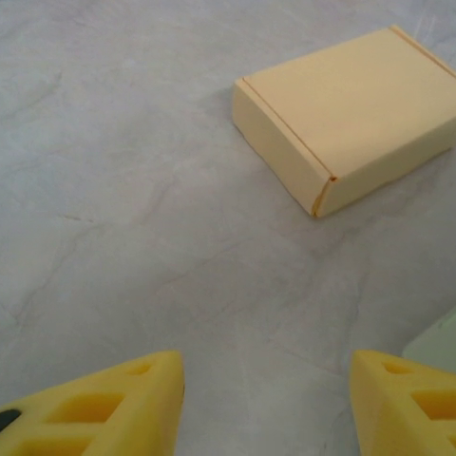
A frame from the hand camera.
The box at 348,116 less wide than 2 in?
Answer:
Nope
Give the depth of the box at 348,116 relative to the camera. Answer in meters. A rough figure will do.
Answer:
0.24 m
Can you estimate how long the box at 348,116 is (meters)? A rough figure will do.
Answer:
0.16 m
